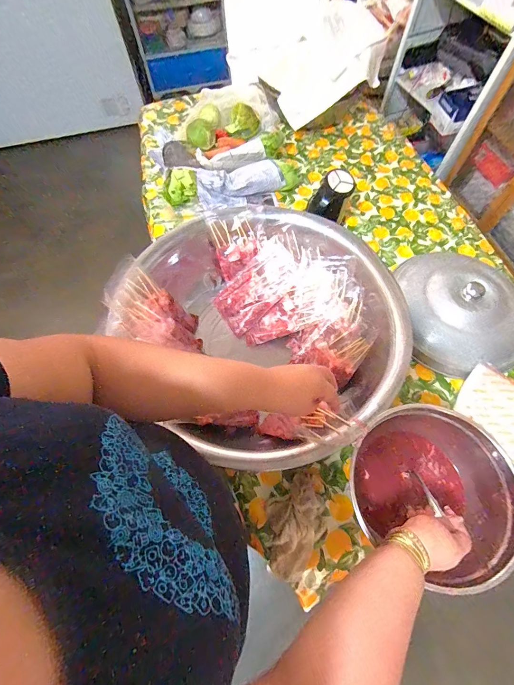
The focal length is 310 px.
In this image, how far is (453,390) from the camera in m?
0.700

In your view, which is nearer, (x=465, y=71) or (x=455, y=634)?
(x=455, y=634)

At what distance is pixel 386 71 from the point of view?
1.432m

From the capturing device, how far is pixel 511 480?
49.4 cm

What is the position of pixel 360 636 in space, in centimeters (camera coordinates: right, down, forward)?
(10.8, 30.7, 31.7)

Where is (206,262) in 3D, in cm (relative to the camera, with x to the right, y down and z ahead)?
(-12.9, -20.6, 81.1)

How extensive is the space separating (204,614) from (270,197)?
0.987 metres

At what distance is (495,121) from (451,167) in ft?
0.610

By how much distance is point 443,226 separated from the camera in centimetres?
91.2

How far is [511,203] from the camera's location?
3.633ft

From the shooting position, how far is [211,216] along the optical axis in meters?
0.752

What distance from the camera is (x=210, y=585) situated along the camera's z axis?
20.7cm

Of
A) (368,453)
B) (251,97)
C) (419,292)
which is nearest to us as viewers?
(368,453)

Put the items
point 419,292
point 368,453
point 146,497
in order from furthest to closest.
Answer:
point 419,292, point 368,453, point 146,497

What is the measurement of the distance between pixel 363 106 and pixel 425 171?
35.9cm

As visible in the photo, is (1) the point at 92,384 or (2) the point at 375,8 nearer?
(1) the point at 92,384

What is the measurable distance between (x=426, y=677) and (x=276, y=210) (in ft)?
5.291

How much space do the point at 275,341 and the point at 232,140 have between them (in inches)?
28.95

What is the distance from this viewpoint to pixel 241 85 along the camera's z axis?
1152 millimetres

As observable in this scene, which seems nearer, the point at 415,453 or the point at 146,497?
the point at 146,497

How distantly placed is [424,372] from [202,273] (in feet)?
1.950

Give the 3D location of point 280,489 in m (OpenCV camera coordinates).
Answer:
(0.048, 0.296, 0.621)

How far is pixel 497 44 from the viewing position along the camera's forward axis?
114.9cm
